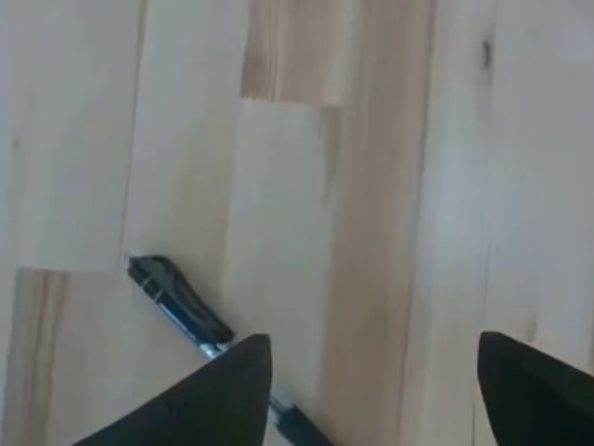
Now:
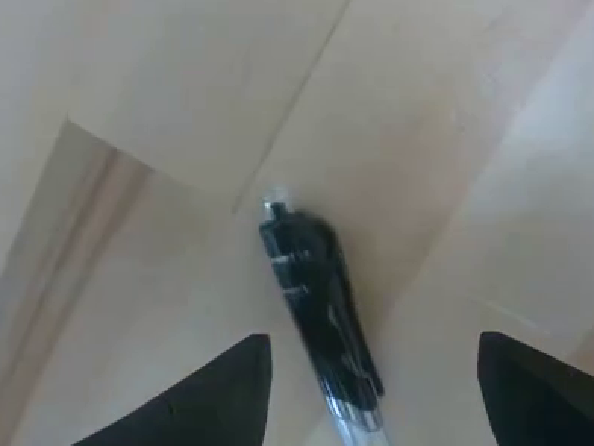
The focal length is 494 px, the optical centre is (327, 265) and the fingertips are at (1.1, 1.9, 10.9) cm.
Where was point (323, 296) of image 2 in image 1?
[176, 293]
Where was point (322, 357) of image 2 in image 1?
[190, 324]
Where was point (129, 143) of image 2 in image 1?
[52, 263]
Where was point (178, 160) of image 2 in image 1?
[79, 262]
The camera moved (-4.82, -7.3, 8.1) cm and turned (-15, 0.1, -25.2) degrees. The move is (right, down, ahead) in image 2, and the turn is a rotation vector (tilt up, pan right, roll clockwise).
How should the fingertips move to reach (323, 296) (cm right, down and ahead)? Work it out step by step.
Match in image 1: (176, 293)
Lens distortion: small
Corrected for the turn = (176, 293) rotated by (15, -0.1, 25.2) degrees = (201, 96)
Parallax in y = 96 - 296 = -200 px
Pixels from centre = 96 - 265 = -169 px
Depth = (focal length * move down - pixels from centre * move ahead) / parallax = (494 * (-7.3) - (-169) * 8.1) / (-200) = (-3606.2 - (-1368.9)) / (-200) = -2237.3 / (-200) = 11.2 cm
Right of the camera = (x - centre x) * depth / focal length = (323 - 327) * 11.2 / 494 = -0.1 cm
Down from the camera = (y - centre y) * depth / focal length = (296 - 265) * 11.2 / 494 = 0.7 cm
Offset = (right, down, depth) - fingertips = (-0.1, 0.7, 11.2) - (1.1, 1.9, 10.9) = (-1.2, -1.2, 0.3) cm
If I closed now, would that point be between the fingertips? maybe
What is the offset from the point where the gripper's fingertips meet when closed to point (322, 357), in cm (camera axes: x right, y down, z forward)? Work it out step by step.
Match in image 1: (190, 324)
Lens distortion: small
Corrected for the turn = (190, 324) rotated by (15, -0.1, 25.2) degrees = (203, 132)
Parallax in y = 132 - 357 = -225 px
Pixels from centre = 132 - 265 = -133 px
Depth = (focal length * move down - pixels from centre * move ahead) / parallax = (494 * (-7.3) - (-133) * 8.1) / (-225) = (-3606.2 - (-1077.3)) / (-225) = -2528.9 / (-225) = 11.2 cm
Right of the camera = (x - centre x) * depth / focal length = (322 - 327) * 11.2 / 494 = -0.1 cm
Down from the camera = (y - centre y) * depth / focal length = (357 - 265) * 11.2 / 494 = 2.1 cm
Offset = (right, down, depth) - fingertips = (-0.1, 2.1, 11.2) - (1.1, 1.9, 10.9) = (-1.2, 0.2, 0.3) cm
If I closed now, would that point be between the fingertips? yes
